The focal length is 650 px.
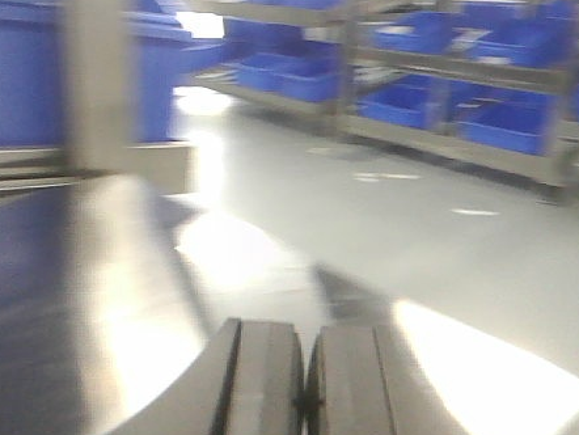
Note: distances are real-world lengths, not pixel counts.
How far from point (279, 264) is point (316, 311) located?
82mm

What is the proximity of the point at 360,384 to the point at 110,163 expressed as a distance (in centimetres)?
70.1

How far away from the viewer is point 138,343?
41.3cm

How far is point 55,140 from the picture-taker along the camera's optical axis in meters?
0.74

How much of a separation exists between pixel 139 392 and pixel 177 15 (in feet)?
1.94

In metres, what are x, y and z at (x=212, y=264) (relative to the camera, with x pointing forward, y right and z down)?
(0.543, -0.065, 0.039)

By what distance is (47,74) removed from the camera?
71.2cm

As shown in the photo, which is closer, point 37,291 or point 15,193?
point 37,291

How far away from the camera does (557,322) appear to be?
195.1cm

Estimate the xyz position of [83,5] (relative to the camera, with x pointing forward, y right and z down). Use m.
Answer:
(0.670, -0.213, -0.219)

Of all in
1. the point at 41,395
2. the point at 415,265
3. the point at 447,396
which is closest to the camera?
the point at 41,395

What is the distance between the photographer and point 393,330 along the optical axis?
0.46 meters

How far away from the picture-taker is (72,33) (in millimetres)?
679

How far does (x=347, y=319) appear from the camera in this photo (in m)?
0.47

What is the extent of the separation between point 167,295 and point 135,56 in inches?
14.79

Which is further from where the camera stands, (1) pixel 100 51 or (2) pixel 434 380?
(1) pixel 100 51

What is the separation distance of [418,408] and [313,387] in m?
0.02

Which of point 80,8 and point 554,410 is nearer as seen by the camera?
point 554,410

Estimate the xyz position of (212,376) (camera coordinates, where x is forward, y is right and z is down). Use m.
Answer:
(0.099, -0.012, 0.024)

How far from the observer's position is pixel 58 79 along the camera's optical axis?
2.344 ft

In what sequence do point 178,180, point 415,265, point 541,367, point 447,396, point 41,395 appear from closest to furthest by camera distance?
1. point 41,395
2. point 447,396
3. point 541,367
4. point 178,180
5. point 415,265

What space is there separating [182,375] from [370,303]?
1.337ft

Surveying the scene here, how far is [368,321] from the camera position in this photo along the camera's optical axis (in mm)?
471
